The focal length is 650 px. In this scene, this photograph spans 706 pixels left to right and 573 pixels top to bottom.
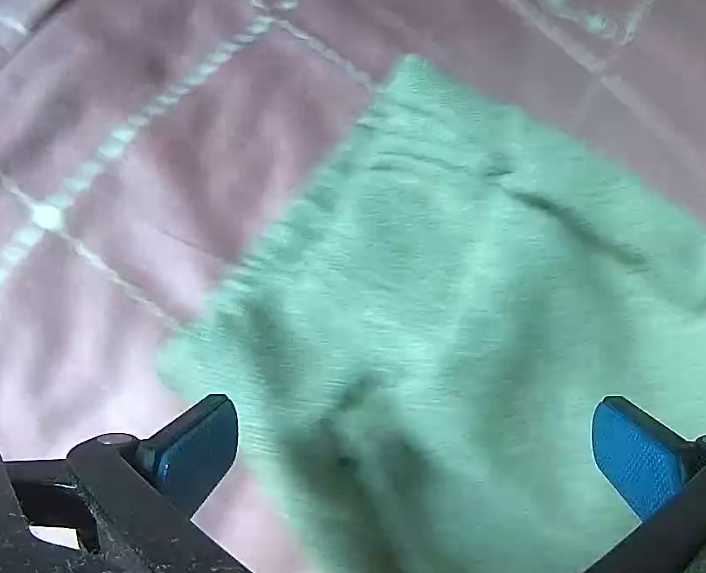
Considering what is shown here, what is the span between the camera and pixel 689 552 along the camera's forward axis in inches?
2.60

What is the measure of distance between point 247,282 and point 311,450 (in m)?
0.067

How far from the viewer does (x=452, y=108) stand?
0.980 ft

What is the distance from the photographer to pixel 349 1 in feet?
1.051

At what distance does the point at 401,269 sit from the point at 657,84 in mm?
259

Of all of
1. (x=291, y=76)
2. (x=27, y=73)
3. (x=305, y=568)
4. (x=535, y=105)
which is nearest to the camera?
(x=305, y=568)

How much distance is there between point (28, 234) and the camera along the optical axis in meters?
0.217

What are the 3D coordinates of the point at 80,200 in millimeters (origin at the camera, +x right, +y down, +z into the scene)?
(-104, -31, 228)

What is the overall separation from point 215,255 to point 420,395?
9.2 cm

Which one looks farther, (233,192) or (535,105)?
(535,105)

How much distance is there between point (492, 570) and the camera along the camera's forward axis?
0.688 ft

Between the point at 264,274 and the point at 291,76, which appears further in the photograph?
the point at 291,76

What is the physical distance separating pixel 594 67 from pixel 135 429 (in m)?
0.335

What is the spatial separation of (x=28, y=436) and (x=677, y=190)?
36.4cm

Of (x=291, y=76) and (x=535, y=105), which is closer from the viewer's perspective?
(x=291, y=76)

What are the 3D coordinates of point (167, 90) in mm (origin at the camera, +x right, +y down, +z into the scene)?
(-80, -82, 259)

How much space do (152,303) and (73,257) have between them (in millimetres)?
34

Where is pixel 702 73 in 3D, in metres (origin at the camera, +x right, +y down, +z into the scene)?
(0.257, -0.158, 0.410)

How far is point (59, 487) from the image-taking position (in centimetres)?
8.8

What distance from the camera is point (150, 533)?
7.6 centimetres

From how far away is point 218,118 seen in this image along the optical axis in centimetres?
26.3

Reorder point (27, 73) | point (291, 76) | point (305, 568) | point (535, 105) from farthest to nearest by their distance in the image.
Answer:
point (535, 105) > point (291, 76) > point (27, 73) > point (305, 568)

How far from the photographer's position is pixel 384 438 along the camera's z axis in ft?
0.737
